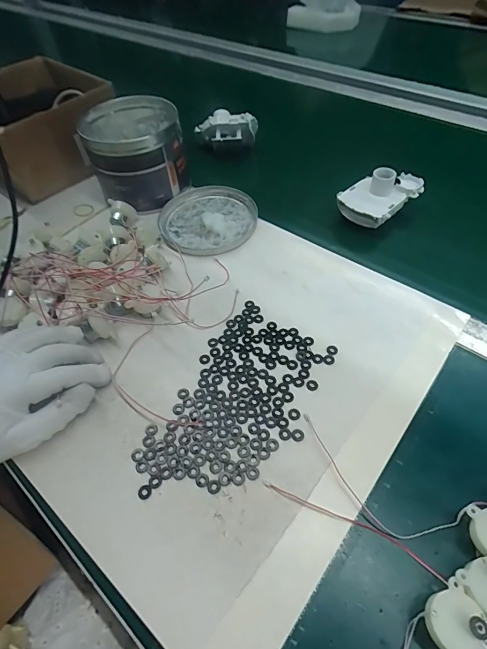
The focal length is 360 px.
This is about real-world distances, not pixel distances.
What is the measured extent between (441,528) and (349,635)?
9.6 cm

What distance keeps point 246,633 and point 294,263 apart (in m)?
0.343

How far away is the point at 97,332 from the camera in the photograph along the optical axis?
37.1 cm

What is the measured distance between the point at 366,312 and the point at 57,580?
0.437 metres

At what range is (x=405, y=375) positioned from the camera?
13.42 inches

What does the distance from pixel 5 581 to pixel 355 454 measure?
1.226ft

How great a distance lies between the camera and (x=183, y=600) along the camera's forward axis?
24.8 centimetres

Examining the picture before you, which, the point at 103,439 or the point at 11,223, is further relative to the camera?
the point at 11,223

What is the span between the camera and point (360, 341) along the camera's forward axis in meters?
0.368

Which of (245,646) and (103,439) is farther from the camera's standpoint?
(103,439)

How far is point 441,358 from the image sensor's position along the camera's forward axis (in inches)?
13.67

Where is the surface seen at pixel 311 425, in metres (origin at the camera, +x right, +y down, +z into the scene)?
(0.059, 0.088, 0.315)

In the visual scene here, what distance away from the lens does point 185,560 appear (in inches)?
10.34

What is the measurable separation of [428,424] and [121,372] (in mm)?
284

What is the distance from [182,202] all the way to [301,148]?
3.318 feet

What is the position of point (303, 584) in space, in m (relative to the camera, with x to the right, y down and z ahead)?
(0.041, 0.178, 0.249)

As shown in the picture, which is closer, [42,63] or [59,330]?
[59,330]

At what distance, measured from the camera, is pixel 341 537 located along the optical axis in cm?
26.4

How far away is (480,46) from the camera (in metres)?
0.863

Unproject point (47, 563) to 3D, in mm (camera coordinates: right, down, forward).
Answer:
(-209, 255, 389)

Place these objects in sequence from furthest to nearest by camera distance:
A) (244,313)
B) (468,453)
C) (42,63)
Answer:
(42,63), (244,313), (468,453)

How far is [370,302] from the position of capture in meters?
0.398

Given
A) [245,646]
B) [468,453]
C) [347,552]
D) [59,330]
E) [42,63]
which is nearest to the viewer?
[245,646]
